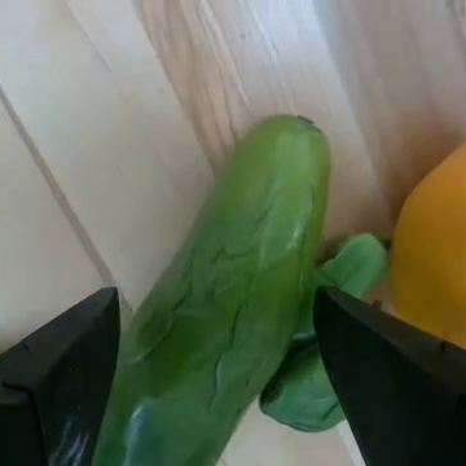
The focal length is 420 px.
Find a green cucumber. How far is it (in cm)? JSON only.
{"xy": [206, 341], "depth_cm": 10.2}
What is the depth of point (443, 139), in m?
0.124
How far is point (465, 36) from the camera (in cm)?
11.6
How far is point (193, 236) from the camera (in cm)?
11.0
